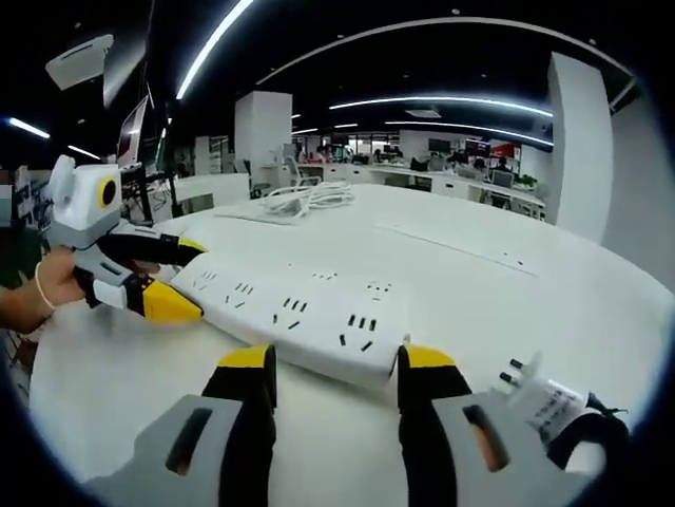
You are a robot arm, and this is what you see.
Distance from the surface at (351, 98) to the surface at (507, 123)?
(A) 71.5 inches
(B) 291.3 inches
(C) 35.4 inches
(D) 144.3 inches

(D)

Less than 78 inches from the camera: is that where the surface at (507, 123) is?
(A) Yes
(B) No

(B)

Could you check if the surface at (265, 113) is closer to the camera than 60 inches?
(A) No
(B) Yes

(A)

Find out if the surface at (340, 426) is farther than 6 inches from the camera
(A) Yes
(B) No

(B)

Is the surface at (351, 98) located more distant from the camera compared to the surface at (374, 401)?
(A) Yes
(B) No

(A)

